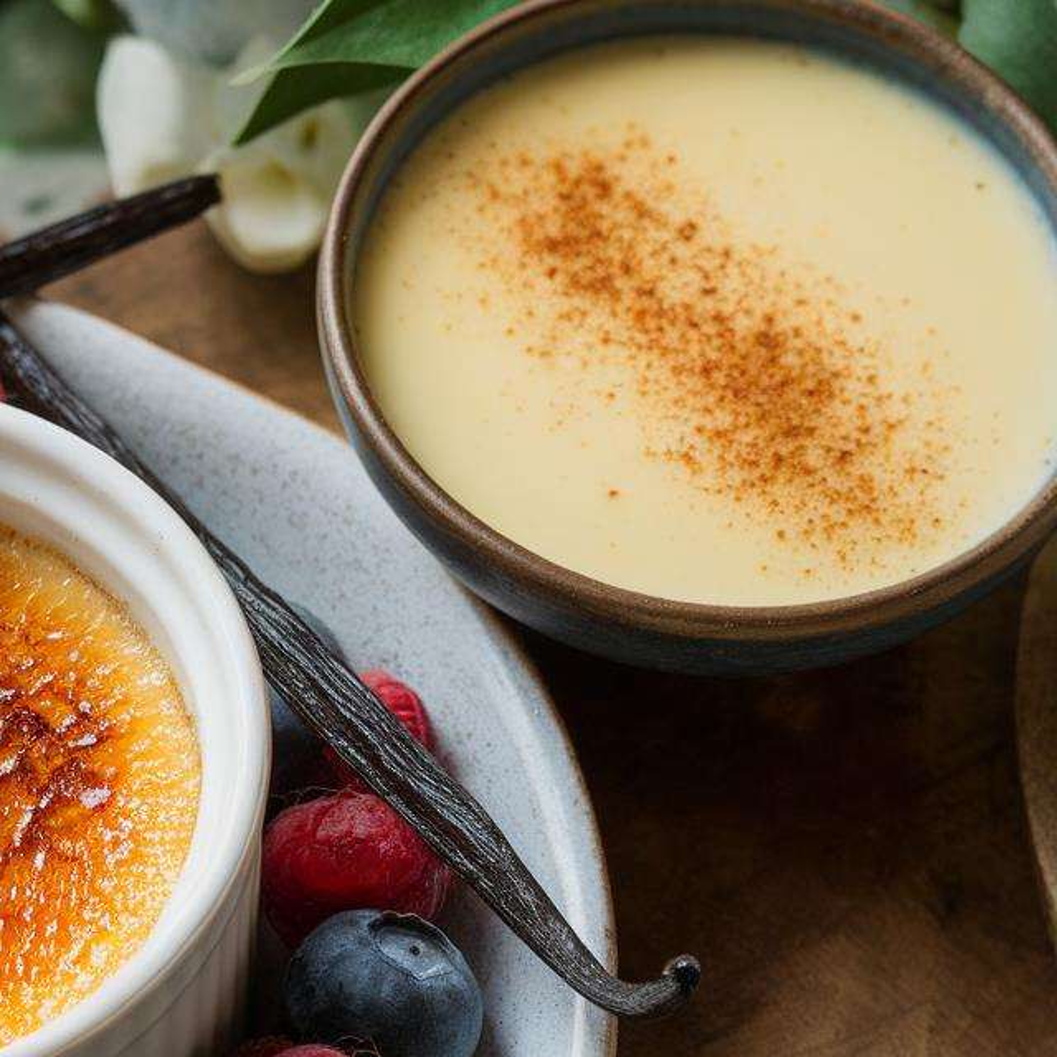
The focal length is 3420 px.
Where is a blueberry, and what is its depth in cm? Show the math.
Position in the image: (388, 993)
Endpoints: (299, 947), (476, 1041)
Size in the image = √((476 - 299)² + (1041 - 947)²) = 200 px
Actual size ≈ 2.1 cm
Depth = focal length · actual size / size in the image = 3420 · 2.1 / 200 = 35.9 cm
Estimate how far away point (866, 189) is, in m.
0.420
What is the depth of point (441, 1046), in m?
0.355
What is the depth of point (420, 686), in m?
0.391
